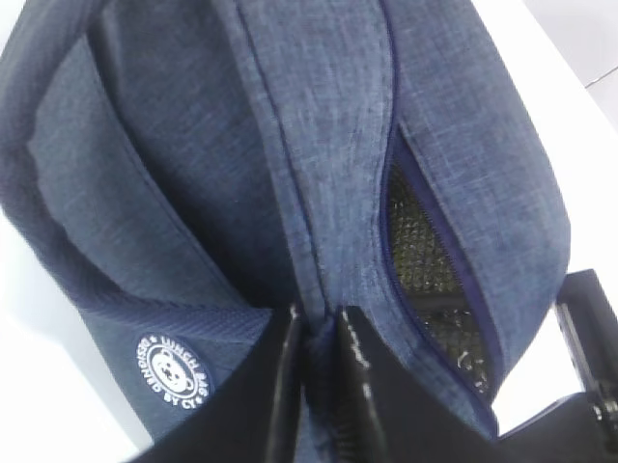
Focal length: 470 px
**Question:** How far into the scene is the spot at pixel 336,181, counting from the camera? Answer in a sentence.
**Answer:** Measured from the camera, the spot at pixel 336,181 is 11.1 cm away.

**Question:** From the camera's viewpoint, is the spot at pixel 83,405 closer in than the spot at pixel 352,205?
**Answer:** Nope.

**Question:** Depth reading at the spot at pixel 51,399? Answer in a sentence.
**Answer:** In this image, the depth of the spot at pixel 51,399 is roughly 21.3 cm.

